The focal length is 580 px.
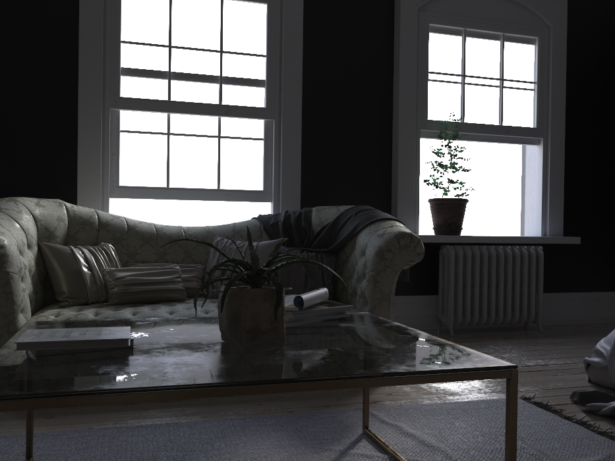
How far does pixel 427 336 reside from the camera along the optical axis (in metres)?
2.09

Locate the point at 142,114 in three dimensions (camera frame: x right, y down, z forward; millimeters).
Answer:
(-1377, -962, 4859)

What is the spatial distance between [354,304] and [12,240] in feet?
7.04

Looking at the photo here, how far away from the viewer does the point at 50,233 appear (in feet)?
12.5

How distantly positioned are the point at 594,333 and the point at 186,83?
14.4 ft

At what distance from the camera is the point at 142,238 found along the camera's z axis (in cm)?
423

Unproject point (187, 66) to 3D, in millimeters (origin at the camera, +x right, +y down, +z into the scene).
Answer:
(-1007, -1381, 4910)

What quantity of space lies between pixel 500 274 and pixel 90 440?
4046 millimetres

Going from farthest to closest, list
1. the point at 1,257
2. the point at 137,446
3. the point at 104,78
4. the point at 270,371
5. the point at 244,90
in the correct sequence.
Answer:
1. the point at 244,90
2. the point at 104,78
3. the point at 1,257
4. the point at 137,446
5. the point at 270,371

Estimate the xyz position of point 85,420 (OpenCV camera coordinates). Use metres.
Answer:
(-1.08, 0.92, 2.82)

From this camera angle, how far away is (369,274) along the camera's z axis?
3749mm

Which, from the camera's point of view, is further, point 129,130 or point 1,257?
point 129,130

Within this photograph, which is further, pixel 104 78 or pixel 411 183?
pixel 411 183

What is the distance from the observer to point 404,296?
5584 millimetres

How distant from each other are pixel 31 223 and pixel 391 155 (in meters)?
3.22

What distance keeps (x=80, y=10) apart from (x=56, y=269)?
2.21 meters

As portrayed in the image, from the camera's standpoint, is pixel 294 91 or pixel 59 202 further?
pixel 294 91

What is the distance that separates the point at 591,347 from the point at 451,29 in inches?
124

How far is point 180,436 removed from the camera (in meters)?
2.61

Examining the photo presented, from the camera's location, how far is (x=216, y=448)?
8.13ft

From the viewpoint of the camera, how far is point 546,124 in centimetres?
593

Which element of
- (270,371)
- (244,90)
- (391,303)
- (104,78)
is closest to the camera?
(270,371)

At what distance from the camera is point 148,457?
236 cm
